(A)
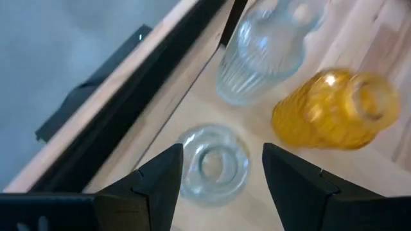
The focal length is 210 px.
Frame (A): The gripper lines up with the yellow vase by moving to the right.
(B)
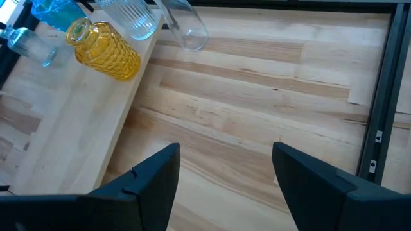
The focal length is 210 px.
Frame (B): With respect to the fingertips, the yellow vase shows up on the left side of the frame.
